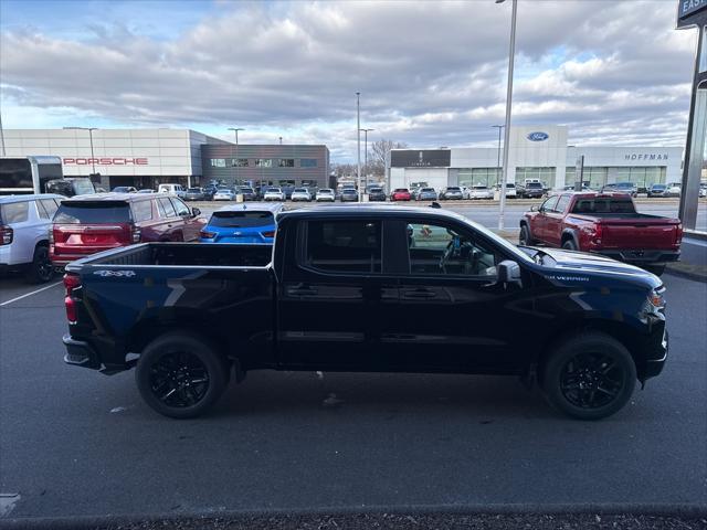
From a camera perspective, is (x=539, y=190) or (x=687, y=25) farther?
(x=539, y=190)

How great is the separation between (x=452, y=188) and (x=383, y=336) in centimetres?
5211

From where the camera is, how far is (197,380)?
171 inches

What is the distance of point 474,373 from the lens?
437cm

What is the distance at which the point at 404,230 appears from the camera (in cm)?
426

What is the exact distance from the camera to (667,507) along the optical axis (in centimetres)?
308

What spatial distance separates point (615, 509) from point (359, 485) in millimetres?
1599

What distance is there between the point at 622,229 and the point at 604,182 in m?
71.9

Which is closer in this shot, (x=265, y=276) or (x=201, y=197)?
(x=265, y=276)

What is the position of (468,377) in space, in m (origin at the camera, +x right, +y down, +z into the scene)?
(1.23, 1.19, 5.35)

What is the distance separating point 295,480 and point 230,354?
4.32ft

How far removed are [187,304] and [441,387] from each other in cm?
260

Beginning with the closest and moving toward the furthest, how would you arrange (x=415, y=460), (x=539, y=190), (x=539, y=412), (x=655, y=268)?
(x=415, y=460) < (x=539, y=412) < (x=655, y=268) < (x=539, y=190)

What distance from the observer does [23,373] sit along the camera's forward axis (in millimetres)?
5410

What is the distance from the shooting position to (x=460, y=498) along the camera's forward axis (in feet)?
10.6

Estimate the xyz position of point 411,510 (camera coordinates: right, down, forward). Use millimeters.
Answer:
(357, 1512, 3094)

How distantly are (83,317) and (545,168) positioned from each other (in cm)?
7213

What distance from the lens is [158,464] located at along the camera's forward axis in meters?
3.65

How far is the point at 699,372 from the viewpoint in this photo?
5.32 m

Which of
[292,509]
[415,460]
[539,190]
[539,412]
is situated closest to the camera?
[292,509]

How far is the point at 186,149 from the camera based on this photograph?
229 feet

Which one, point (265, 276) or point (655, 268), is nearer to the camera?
point (265, 276)

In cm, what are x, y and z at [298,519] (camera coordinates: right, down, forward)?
(-33, 154, 304)
